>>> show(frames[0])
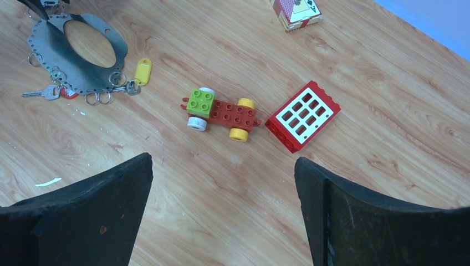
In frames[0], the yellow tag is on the left.
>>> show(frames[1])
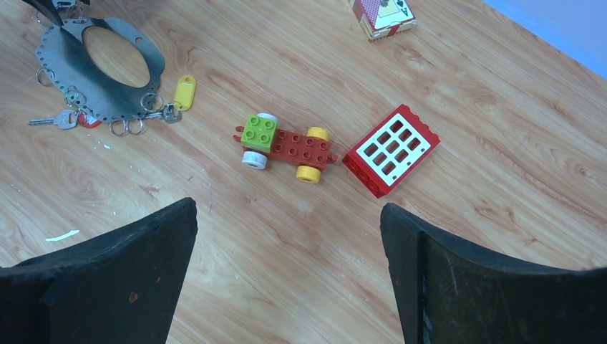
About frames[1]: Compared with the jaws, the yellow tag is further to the left in the image.
